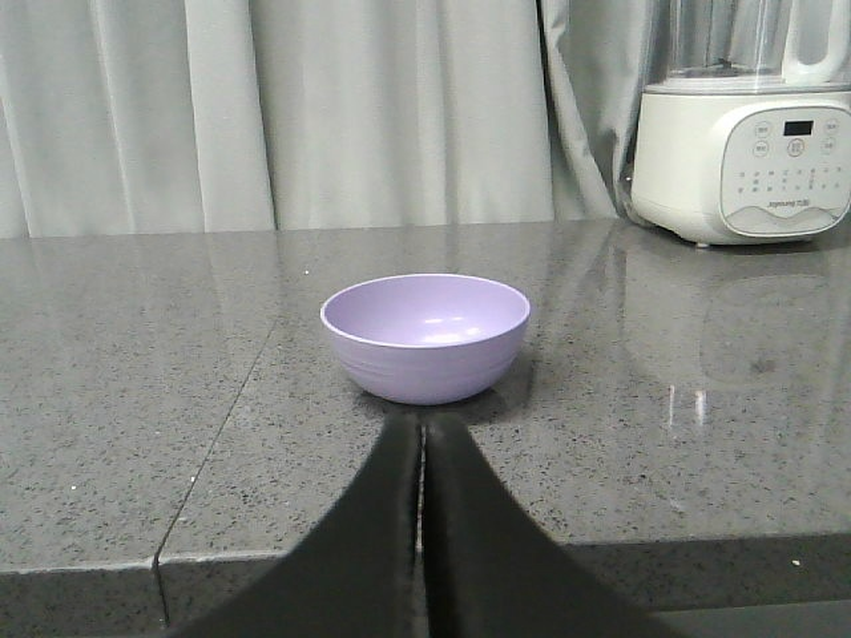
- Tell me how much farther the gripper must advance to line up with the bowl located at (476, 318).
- 0.330 meters
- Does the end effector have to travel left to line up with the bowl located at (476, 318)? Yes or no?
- no
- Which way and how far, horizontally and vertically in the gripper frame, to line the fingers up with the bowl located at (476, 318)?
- right by 0.040 meters, then down by 0.111 meters
